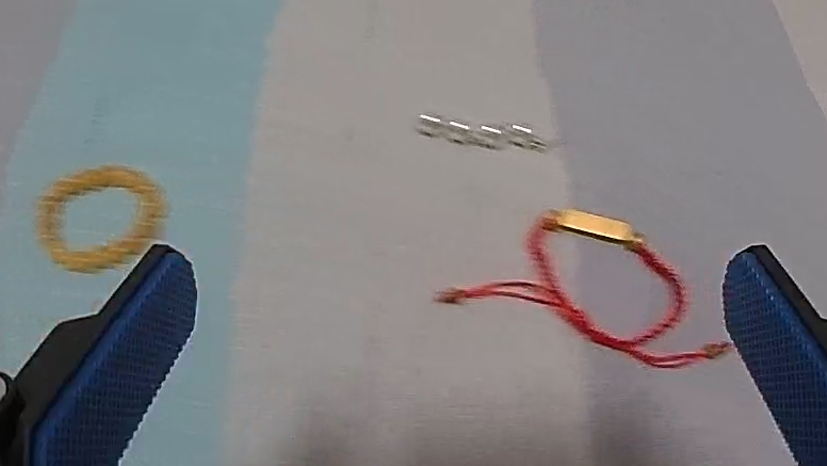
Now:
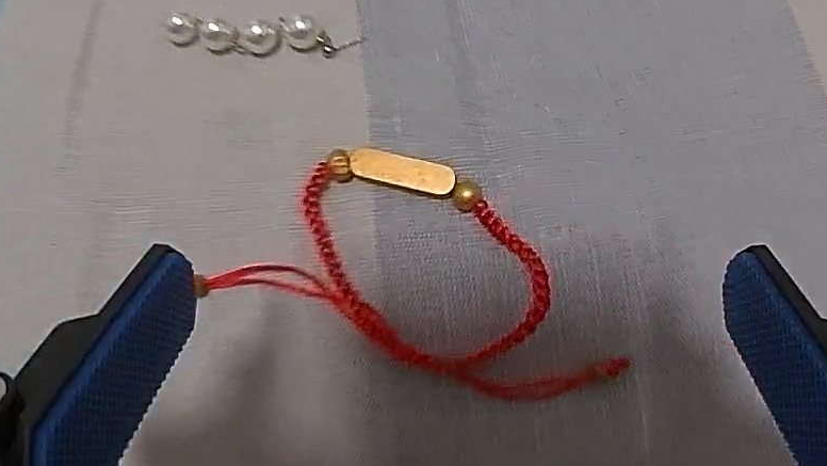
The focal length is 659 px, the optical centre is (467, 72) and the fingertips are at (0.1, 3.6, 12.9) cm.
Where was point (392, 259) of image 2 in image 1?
[588, 278]
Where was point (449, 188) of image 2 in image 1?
[625, 235]
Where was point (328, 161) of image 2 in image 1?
[545, 217]
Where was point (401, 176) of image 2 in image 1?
[593, 227]
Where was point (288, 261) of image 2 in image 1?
[521, 279]
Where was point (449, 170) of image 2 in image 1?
[625, 224]
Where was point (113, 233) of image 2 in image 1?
[386, 262]
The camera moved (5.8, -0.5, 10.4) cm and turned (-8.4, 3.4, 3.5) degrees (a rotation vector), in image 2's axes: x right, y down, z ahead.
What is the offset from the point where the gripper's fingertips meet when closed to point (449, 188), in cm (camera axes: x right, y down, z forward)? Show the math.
Match in image 1: (625, 235)
Lens distortion: too large to triangulate
Depth by eye ≈ 17.1 cm
Right of the camera = (x − centre x) × depth ÷ focal length = (449 − 467) × 17.1 ÷ 659 = -0.5 cm
Down from the camera = (y − centre y) × depth ÷ focal length = (188 − 72) × 17.1 ÷ 659 = 3.0 cm
From the fingertips = (right, down, depth) − fingertips = (-0.5, 3.0, 17.1) − (0.1, 3.6, 12.9) = (-0.6, -0.6, 4.2) cm
If I closed now, would that point be between the fingertips? no
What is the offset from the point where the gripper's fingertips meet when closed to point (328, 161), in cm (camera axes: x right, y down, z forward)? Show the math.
Match in image 1: (545, 217)
Lens distortion: small
Corrected for the turn = (545, 217) rotated by (8.4, -3.4, -3.5) degrees = (510, 114)
Parallax in x = 510 − 328 = 182 px
Pixels from centre = 510 − 467 = 43 px
Depth = (focal length × move right − pixels from centre × move ahead) ÷ parallax = (659 × 5.8 − 43 × 10.4) ÷ 182 = (3822.2 − 447.2) ÷ 182 = 3375 ÷ 182 = 18.5 cm
Right of the camera = (x − centre x) × depth ÷ focal length = (328 − 467) × 18.5 ÷ 659 = -3.9 cm
Down from the camera = (y − centre y) × depth ÷ focal length = (161 − 72) × 18.5 ÷ 659 = 2.5 cm
From the fingertips = (right, down, depth) − fingertips = (-3.9, 2.5, 18.5) − (0.1, 3.6, 12.9) = (-4.0, -1.1, 5.6) cm
If I closed now, would that point be between the fingertips? no
